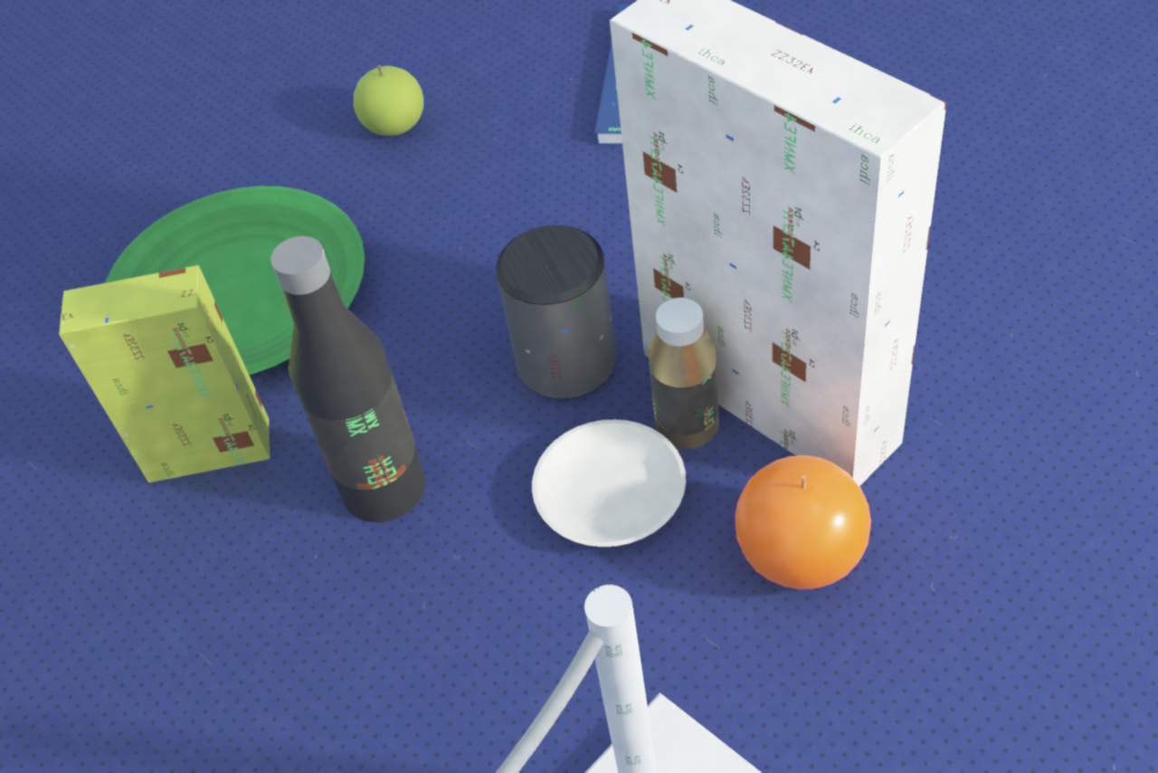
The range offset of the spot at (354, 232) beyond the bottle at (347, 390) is 10.2 inches.
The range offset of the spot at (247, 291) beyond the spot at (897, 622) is 9.3 inches.
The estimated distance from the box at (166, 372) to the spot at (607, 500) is 11.9 inches.
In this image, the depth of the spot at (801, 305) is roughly 32.3 inches.
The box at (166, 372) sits 35.4 inches from the camera.
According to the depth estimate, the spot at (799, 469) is 33.1 inches from the camera.
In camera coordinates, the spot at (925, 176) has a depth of 29.0 inches.
